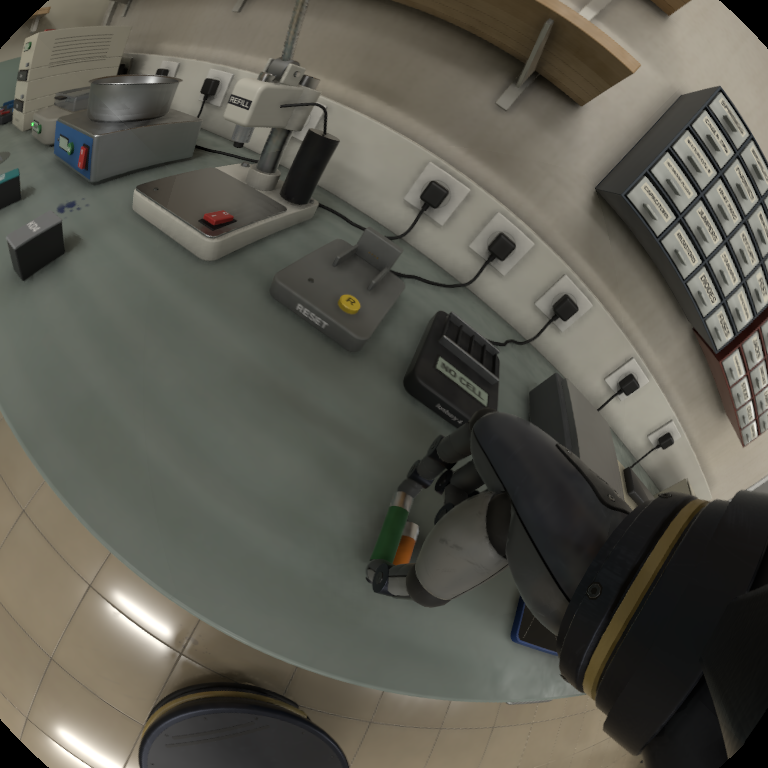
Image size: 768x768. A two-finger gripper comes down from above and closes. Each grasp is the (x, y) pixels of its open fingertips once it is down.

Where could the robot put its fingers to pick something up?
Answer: [[6, 279], [67, 232]]

